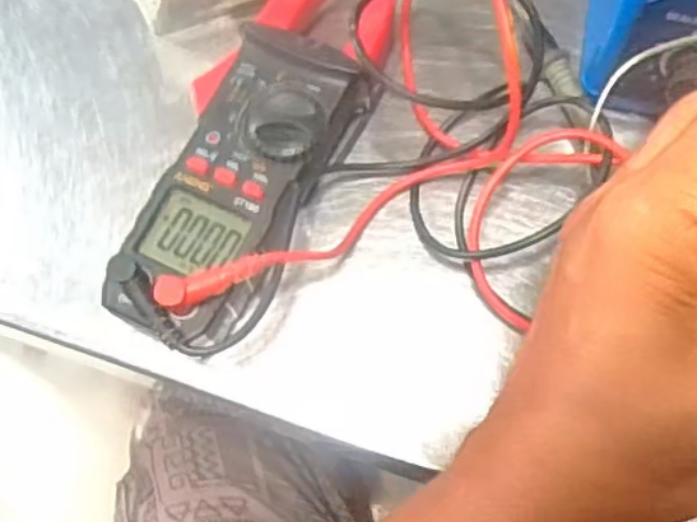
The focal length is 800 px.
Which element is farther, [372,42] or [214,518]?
[214,518]

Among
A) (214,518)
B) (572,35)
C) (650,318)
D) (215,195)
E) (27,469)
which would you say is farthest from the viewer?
(27,469)

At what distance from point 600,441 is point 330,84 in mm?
175

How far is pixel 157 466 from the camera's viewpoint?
1.713 ft

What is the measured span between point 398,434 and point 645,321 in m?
0.140

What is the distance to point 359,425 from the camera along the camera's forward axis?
31.1cm

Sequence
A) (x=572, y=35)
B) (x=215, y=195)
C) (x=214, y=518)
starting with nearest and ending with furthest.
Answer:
(x=215, y=195) → (x=572, y=35) → (x=214, y=518)

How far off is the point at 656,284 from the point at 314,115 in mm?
151

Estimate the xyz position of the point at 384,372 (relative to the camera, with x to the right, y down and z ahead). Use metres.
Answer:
(0.015, 0.047, 0.332)

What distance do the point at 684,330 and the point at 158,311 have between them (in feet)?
0.541

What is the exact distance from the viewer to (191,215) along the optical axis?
29.4 cm

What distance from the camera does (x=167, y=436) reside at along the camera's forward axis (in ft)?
1.750

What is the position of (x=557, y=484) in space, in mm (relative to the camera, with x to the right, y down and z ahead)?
(51, 55, 192)

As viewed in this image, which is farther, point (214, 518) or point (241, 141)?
point (214, 518)

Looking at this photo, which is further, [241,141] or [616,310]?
[241,141]

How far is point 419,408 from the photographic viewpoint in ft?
1.066

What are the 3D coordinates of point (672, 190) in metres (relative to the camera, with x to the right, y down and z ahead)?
(0.080, -0.017, 0.196)

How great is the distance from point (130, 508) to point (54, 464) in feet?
2.026

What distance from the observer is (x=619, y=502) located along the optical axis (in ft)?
0.626

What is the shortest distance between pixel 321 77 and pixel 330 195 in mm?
48

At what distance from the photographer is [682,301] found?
192 millimetres

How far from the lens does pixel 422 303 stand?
346 millimetres

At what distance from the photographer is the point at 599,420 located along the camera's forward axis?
19.0 centimetres
